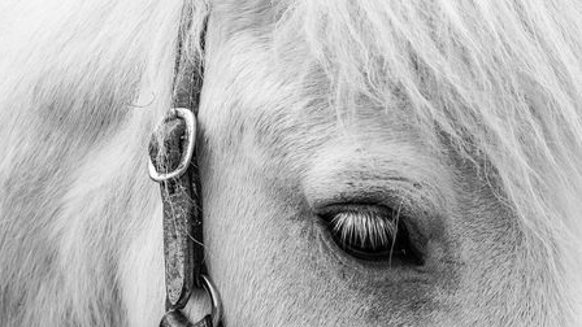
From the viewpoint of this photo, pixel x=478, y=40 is 0.665 meters away.
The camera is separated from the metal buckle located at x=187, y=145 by 0.726 meters.
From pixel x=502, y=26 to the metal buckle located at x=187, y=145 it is 0.188 meters.
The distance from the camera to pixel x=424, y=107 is 0.663 meters.
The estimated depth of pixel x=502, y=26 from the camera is 0.666 meters.
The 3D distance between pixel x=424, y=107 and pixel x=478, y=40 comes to 0.045 meters.
